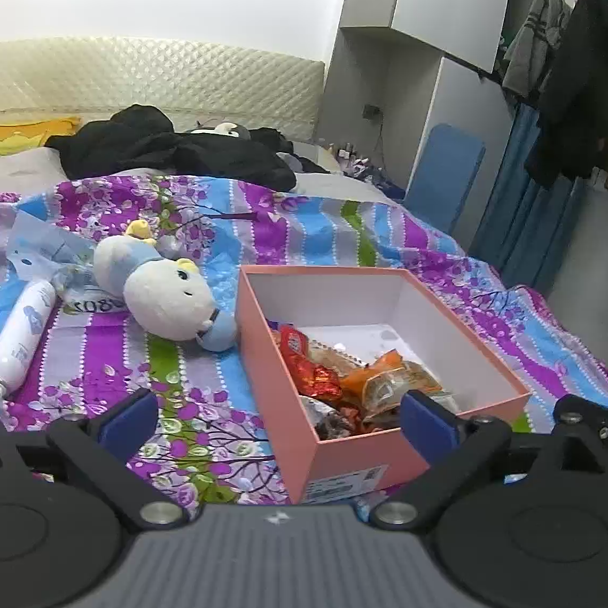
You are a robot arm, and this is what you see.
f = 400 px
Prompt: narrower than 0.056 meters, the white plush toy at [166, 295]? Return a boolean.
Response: false

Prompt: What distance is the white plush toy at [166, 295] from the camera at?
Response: Around 52.4 centimeters.

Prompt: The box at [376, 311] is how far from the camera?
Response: It's 73.0 centimeters away.

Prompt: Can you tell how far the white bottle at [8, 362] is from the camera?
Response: The white bottle at [8, 362] sits about 42.4 centimeters away.

